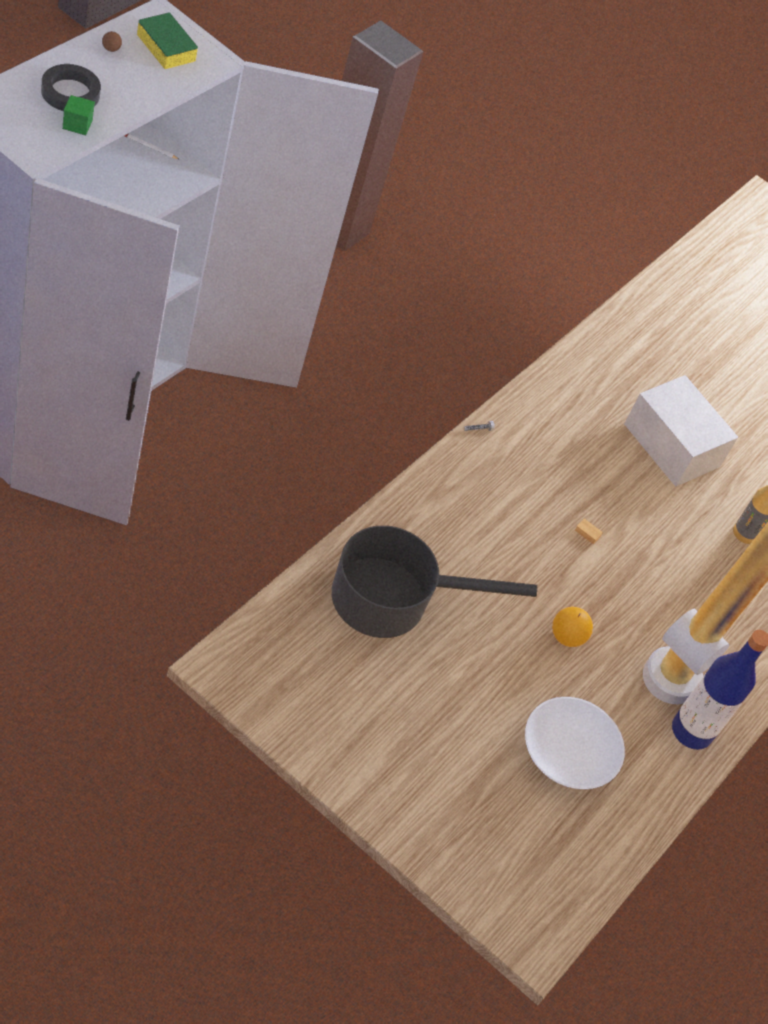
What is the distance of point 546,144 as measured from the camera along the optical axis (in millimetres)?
5043

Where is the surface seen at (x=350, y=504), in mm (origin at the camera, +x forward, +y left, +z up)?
(4099, 80, 18)

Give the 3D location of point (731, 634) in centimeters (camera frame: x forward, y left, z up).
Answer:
(306.9, -62.2, -21.9)

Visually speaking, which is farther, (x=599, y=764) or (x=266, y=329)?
(x=266, y=329)

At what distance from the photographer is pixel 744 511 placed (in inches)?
124.90

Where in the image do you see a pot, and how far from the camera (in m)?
[396, 581], 2.971 m

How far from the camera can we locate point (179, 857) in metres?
3.473

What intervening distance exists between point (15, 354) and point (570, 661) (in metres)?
1.382

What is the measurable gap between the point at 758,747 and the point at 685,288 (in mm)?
1097

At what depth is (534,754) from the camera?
2.808 meters

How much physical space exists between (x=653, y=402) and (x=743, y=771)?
108.1 centimetres

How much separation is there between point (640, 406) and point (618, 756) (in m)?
0.747

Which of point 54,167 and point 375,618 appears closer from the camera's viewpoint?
point 375,618

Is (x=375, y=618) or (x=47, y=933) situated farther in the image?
(x=47, y=933)

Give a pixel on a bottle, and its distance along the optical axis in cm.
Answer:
(719, 694), 277.3 cm

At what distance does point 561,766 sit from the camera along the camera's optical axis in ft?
9.265

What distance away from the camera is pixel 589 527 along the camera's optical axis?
3.124 metres

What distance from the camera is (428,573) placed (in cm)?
293.5

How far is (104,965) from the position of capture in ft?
10.855
